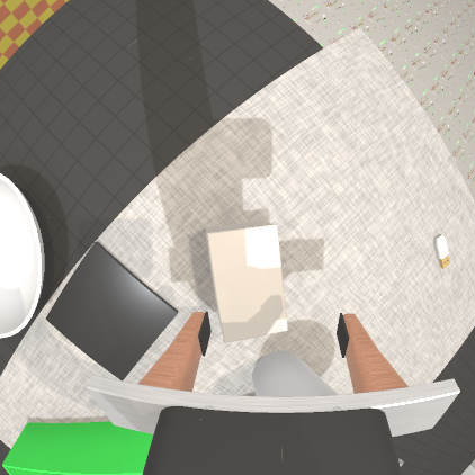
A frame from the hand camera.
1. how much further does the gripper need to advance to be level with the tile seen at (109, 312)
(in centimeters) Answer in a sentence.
The forward offset of the tile seen at (109, 312) from the gripper's fingertips along the gripper's pointing direction is 5.4 cm.
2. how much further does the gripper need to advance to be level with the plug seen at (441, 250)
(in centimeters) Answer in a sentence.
The forward offset of the plug seen at (441, 250) from the gripper's fingertips along the gripper's pointing direction is 14.2 cm.
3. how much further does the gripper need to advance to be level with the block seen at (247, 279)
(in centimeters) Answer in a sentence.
The forward offset of the block seen at (247, 279) from the gripper's fingertips along the gripper's pointing direction is 4.8 cm.
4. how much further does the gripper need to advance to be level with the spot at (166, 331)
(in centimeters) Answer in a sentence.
The forward offset of the spot at (166, 331) from the gripper's fingertips along the gripper's pointing direction is 6.4 cm.
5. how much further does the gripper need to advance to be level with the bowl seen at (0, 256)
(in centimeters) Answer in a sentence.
The forward offset of the bowl seen at (0, 256) from the gripper's fingertips along the gripper's pointing direction is 4.4 cm.
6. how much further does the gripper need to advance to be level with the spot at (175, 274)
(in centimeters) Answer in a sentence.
The forward offset of the spot at (175, 274) from the gripper's fingertips along the gripper's pointing direction is 8.2 cm.
